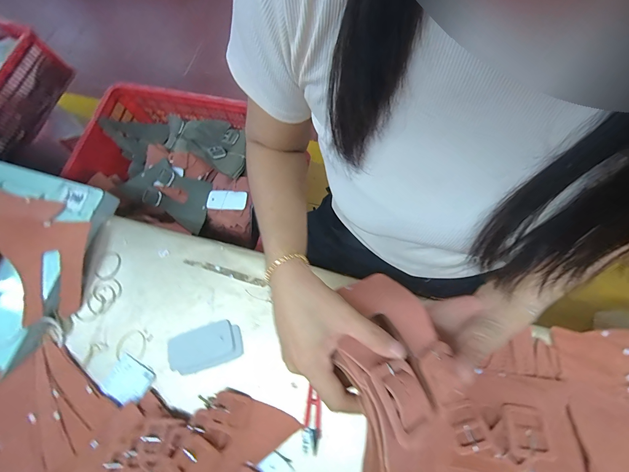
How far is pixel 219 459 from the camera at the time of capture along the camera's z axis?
0.390 m

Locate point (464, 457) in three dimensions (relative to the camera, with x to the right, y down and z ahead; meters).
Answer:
(0.180, 0.265, 0.357)

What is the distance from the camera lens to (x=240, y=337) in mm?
462

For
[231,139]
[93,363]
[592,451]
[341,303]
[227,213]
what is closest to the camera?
[341,303]

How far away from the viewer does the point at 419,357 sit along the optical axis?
0.854 feet

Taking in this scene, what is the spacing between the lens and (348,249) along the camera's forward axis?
46.9cm

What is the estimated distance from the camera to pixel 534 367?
0.397m

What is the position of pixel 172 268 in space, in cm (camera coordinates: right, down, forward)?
(-23.8, 5.4, 50.2)

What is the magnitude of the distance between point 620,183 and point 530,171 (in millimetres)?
47

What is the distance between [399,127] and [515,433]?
0.382 meters

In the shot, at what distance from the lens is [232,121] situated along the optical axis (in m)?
0.879

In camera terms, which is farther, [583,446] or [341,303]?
[583,446]

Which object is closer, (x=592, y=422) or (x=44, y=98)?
(x=592, y=422)

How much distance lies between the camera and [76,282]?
1.662ft

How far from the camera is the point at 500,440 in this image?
353 mm

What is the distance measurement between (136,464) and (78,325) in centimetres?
24.0

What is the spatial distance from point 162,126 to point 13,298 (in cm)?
64.8

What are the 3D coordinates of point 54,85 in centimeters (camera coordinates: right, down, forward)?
(-95.2, -55.1, 109.2)

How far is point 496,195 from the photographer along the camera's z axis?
21.6 cm

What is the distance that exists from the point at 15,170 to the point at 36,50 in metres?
0.758

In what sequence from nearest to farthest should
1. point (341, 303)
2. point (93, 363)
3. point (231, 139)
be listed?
point (341, 303) → point (93, 363) → point (231, 139)

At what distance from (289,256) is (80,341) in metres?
0.431
